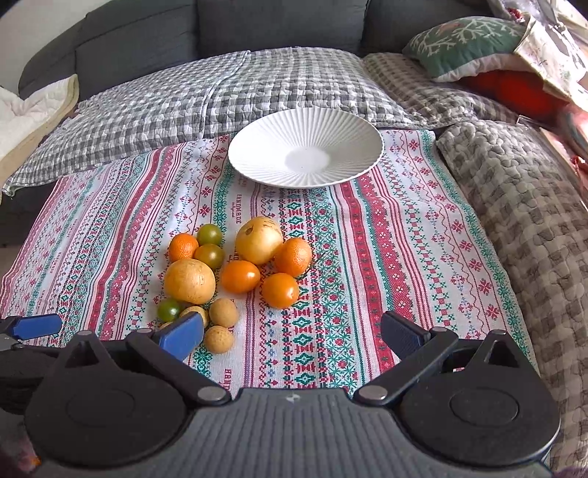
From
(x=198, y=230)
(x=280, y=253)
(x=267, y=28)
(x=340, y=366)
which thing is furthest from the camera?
(x=267, y=28)

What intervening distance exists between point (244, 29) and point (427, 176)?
2.499 feet

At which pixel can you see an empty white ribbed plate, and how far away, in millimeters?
[305, 147], 395 millimeters

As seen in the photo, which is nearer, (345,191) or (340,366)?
(340,366)

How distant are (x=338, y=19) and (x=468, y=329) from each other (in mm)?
886

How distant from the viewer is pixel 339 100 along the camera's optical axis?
1.351ft

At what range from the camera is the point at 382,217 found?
0.981 ft

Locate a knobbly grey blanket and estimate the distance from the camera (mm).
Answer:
[522, 206], 240 mm

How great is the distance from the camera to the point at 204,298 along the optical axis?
24.0cm

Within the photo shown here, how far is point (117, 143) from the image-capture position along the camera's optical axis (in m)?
0.435

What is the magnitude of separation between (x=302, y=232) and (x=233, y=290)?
0.101m

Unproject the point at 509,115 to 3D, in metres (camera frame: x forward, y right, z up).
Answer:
(0.370, 0.439, 0.271)

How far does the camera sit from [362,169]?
301 millimetres

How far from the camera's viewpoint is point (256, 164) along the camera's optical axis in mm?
350

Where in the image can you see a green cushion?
(467, 42)

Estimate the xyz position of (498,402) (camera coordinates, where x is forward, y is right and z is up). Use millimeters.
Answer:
(42, 48, -35)

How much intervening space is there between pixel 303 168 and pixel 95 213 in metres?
0.342

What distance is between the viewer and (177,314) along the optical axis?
0.237m

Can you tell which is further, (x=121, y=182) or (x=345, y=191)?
(x=121, y=182)

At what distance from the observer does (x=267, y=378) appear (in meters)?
0.208
